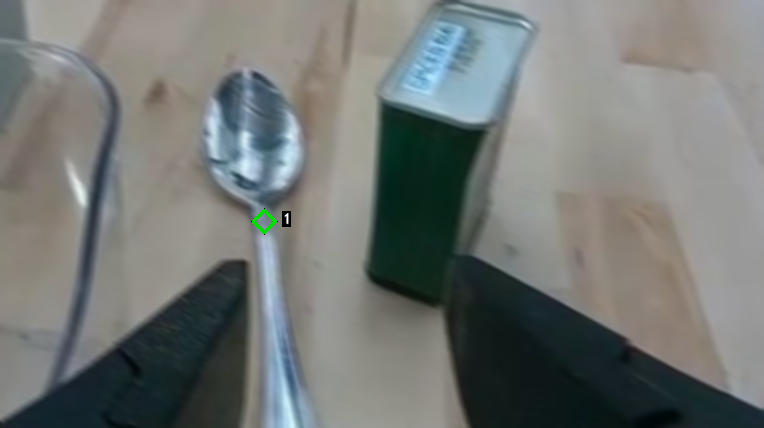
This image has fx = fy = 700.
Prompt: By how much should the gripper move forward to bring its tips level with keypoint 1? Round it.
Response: 14 cm

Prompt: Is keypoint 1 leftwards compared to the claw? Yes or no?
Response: Yes

